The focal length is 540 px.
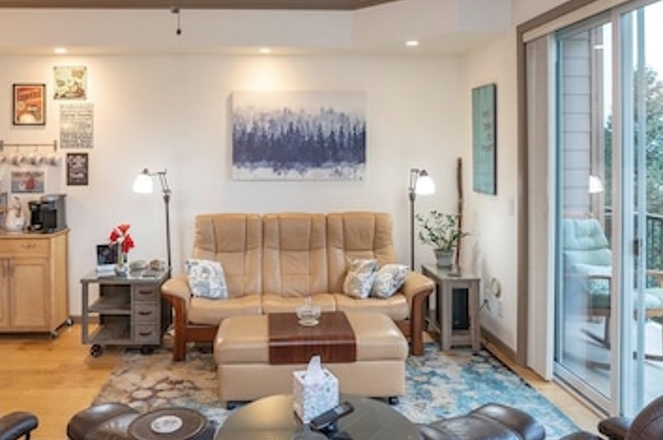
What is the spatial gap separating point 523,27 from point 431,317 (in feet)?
8.07

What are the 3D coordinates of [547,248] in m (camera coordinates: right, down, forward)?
(1.49, 0.17, 3.93)

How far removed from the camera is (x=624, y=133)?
10.3 feet

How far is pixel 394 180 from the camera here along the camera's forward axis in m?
5.14

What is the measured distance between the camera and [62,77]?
4.73 m

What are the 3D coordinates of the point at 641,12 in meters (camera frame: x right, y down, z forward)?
(1.67, -1.14, 2.96)

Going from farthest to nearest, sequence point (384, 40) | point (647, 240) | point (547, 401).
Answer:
point (384, 40) > point (547, 401) > point (647, 240)

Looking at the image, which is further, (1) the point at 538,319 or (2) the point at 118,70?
(2) the point at 118,70

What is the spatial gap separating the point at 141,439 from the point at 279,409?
60 cm

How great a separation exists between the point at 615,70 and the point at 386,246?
2249 mm

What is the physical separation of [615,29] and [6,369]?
4.62 meters

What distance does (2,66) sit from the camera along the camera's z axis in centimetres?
465

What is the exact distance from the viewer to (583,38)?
3490 mm

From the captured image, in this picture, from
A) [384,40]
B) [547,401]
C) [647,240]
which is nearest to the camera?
[647,240]

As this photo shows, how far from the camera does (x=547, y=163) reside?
12.6ft

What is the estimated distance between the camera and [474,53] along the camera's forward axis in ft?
15.8

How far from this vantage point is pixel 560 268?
393 centimetres

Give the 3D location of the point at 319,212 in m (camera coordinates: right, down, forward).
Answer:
(-0.13, -0.09, 5.08)

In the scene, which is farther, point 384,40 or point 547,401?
point 384,40

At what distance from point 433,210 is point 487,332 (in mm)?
1159

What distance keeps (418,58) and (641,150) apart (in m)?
2.46

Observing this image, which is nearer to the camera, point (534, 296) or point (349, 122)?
point (534, 296)

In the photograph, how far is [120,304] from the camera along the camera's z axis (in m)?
4.41
